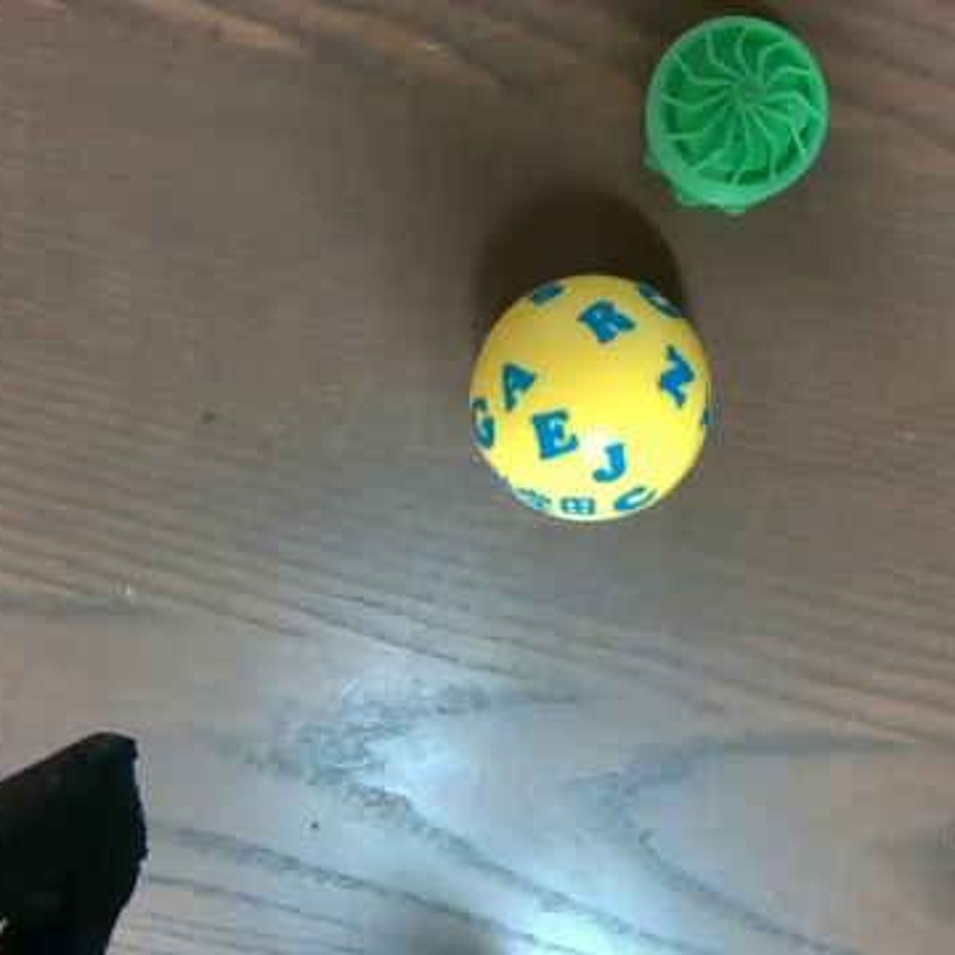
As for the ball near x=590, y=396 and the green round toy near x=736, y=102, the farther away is the green round toy.
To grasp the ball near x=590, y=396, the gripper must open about 6.0 centimeters.
